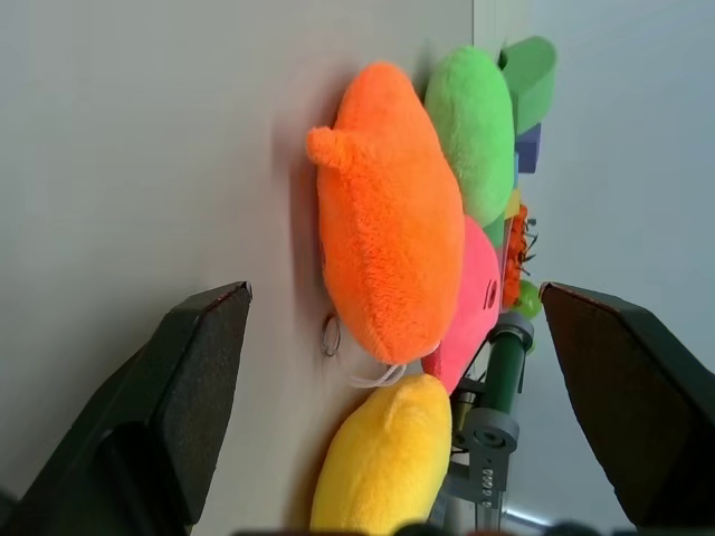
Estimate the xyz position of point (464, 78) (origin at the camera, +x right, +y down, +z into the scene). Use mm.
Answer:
(58, -104, 235)

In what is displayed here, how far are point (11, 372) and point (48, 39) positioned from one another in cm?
5.9

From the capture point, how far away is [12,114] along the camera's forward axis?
0.237 feet

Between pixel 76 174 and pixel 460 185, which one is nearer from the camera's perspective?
pixel 76 174

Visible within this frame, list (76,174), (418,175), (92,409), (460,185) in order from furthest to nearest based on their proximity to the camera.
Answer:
(460,185), (418,175), (76,174), (92,409)

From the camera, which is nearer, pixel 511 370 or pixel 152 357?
pixel 152 357

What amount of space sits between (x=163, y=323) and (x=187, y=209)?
0.040 meters

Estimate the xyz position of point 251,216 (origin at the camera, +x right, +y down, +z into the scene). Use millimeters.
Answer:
(-30, -16, 126)

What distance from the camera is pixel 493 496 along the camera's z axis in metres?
0.400

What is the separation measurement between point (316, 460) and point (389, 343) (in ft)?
0.243

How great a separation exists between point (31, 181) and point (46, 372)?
0.115ft

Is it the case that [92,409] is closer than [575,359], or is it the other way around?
[92,409]

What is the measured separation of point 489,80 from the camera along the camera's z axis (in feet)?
0.795

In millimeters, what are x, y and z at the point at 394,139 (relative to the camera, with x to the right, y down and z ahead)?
(12, -43, 142)

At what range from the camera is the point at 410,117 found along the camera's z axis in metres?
0.151

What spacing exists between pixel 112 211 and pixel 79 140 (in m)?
0.015

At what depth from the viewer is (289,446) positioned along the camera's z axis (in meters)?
0.169

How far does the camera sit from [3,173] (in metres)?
0.072

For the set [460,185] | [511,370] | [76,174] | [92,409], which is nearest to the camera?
[92,409]

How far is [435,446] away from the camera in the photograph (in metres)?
0.198

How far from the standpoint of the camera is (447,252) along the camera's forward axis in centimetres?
16.0

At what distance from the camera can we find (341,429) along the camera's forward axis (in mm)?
193
